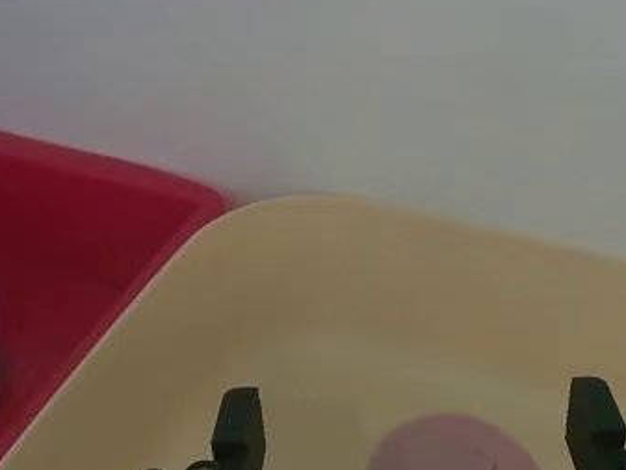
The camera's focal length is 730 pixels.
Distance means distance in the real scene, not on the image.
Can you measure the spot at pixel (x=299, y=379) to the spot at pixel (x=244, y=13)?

about 0.149 meters

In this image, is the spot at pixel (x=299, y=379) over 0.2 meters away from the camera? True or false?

true

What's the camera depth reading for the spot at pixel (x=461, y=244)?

about 0.269 meters

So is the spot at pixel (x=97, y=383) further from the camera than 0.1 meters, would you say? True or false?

true

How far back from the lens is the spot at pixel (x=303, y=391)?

about 0.307 meters

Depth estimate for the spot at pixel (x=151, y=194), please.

about 0.307 meters

